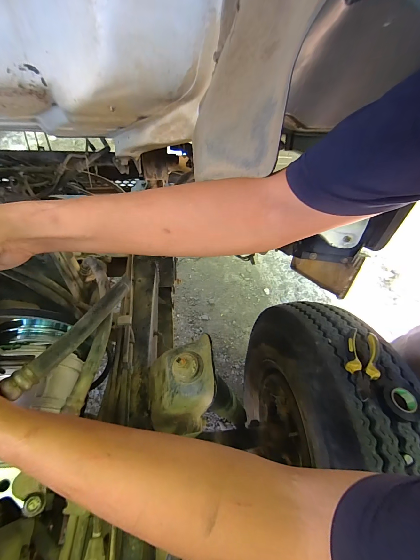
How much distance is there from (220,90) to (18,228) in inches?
10.57

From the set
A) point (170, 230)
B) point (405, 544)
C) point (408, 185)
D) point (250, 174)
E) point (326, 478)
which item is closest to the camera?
point (405, 544)

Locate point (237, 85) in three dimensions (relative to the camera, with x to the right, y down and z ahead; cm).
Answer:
(2.8, -20.9, 29.2)

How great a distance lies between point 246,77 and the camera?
28.2 cm

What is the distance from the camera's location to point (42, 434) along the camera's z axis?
17.9 centimetres

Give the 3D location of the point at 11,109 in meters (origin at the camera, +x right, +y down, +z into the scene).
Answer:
(-0.427, -0.359, 0.541)

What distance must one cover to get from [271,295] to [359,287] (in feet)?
1.90

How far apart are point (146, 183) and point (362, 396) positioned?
0.91 meters

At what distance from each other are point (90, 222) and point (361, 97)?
1.665 ft

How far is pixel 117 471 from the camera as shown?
173 mm

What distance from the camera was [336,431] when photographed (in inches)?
17.08

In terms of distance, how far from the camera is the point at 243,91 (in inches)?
11.31

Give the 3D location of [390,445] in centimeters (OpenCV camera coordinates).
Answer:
(28.4, 26.4, 39.3)

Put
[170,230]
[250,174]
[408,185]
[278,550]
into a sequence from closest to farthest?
1. [278,550]
2. [408,185]
3. [170,230]
4. [250,174]

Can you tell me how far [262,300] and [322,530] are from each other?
1.35 m

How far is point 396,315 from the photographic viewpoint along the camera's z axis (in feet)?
4.82

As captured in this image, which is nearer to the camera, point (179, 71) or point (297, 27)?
point (297, 27)

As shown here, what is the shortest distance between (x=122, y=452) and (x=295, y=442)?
0.59 m

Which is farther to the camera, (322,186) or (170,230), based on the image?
(170,230)

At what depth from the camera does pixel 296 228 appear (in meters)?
0.28

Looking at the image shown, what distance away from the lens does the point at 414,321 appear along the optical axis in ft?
4.65

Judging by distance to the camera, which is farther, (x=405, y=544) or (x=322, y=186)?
(x=322, y=186)

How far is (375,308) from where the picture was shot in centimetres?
151.9
